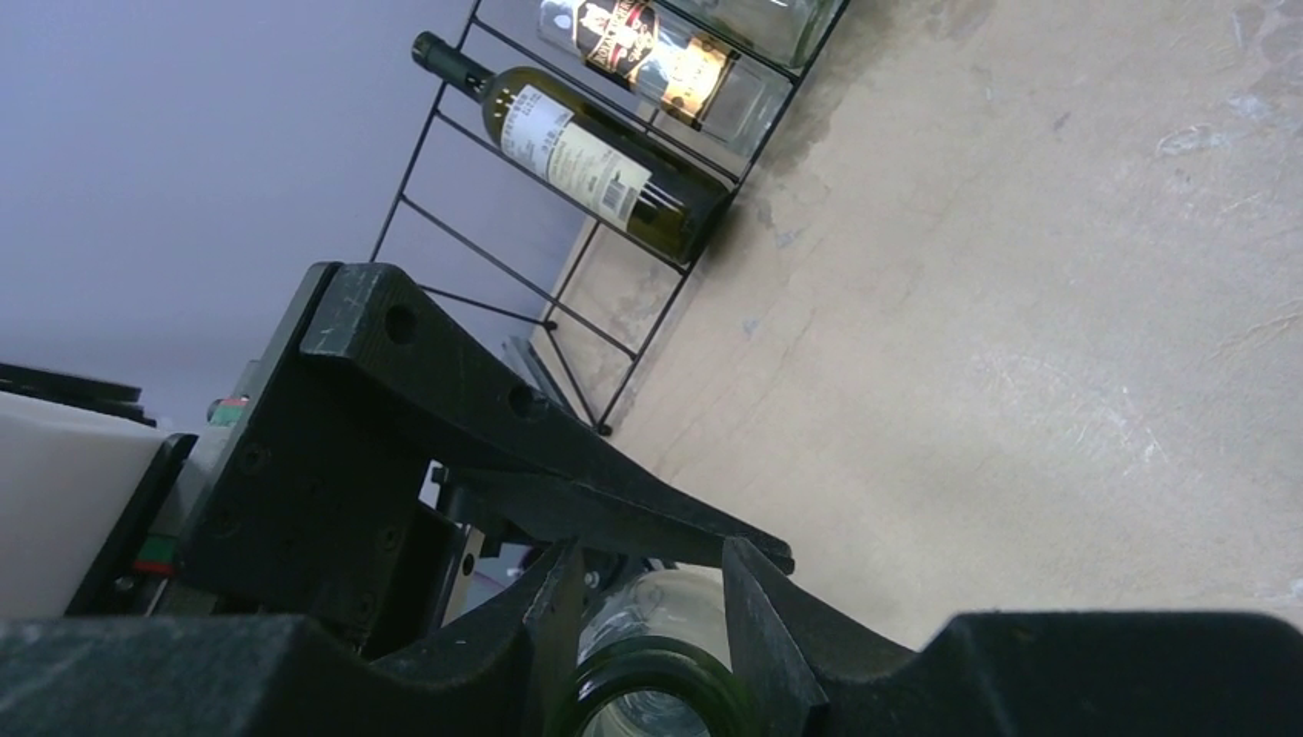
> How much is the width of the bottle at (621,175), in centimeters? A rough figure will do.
roughly 7 cm
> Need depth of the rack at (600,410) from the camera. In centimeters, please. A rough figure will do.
roughly 65 cm
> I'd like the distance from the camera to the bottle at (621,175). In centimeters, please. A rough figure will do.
roughly 51 cm
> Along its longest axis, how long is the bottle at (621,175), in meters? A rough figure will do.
roughly 0.30 m
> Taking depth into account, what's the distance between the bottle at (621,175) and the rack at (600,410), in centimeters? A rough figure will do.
roughly 23 cm
